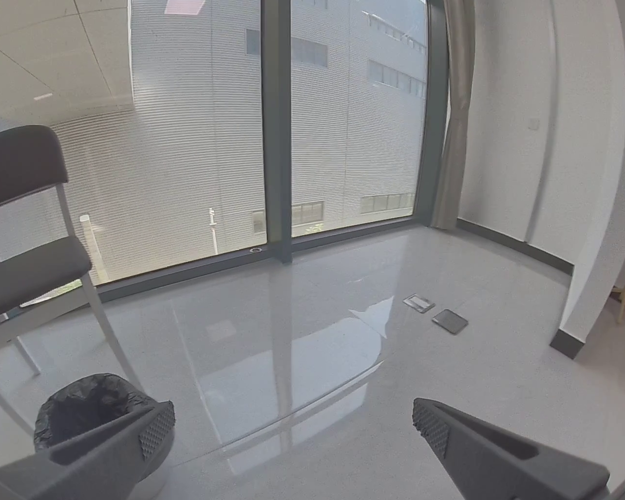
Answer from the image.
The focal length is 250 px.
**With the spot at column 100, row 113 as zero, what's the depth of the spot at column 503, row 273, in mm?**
658

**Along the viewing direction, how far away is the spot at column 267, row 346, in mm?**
824

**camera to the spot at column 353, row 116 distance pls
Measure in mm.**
1581

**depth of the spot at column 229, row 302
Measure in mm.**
1052

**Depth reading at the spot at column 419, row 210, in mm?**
2292

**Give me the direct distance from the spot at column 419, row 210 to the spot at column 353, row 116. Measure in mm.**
1129

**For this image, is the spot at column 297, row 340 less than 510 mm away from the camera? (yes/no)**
No

